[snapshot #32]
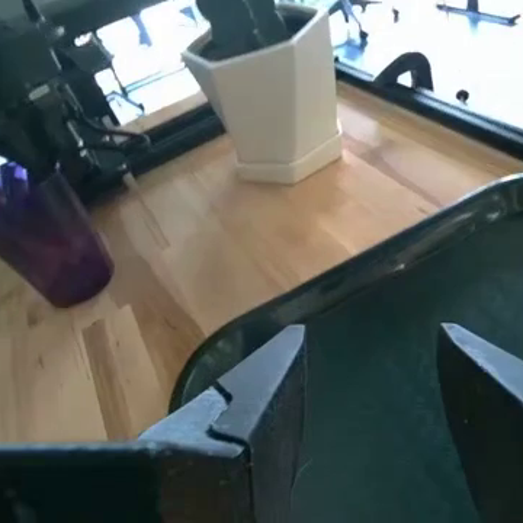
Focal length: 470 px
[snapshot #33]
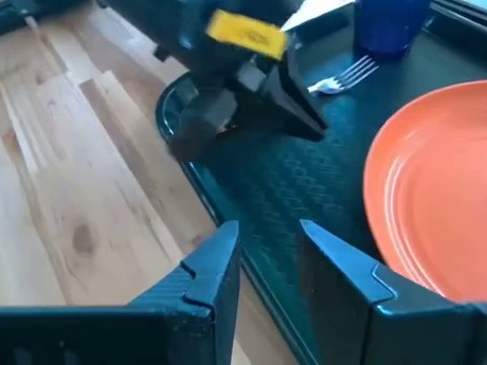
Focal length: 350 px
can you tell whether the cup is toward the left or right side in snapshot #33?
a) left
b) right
b
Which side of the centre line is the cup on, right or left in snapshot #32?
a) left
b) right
a
